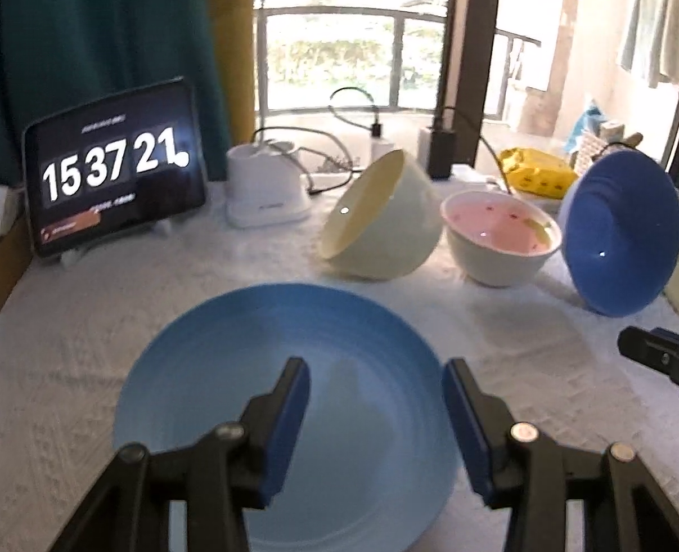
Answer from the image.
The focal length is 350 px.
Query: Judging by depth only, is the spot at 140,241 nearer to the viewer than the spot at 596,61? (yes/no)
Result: yes
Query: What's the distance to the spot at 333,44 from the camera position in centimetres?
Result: about 160.9 cm
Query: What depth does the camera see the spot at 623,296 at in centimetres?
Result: about 27.3 cm
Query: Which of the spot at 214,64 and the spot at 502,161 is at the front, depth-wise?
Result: the spot at 214,64
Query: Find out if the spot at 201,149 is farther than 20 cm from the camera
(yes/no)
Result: yes
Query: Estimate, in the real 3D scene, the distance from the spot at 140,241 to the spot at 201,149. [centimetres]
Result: about 13.3 cm
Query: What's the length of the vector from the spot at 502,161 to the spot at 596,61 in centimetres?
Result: about 227.7 cm
